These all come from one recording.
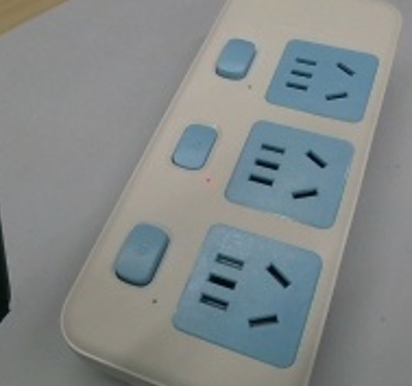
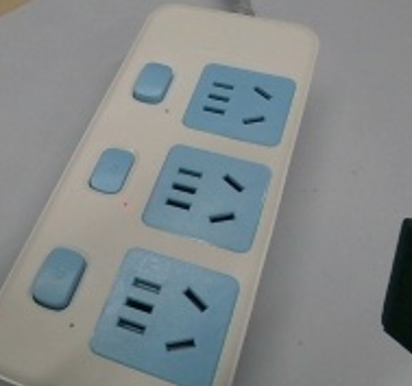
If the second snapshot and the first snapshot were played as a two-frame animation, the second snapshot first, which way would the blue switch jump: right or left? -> right
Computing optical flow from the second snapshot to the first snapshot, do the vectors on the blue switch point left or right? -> right
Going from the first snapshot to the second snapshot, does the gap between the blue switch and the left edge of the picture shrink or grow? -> shrink
